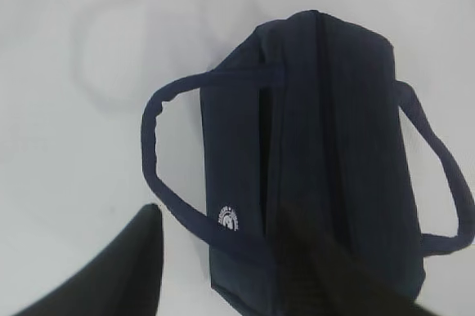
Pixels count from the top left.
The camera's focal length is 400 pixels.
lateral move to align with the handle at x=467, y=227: right: 28 centimeters
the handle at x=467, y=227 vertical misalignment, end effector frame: down: 19 centimeters
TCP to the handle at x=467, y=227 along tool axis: 28 centimeters
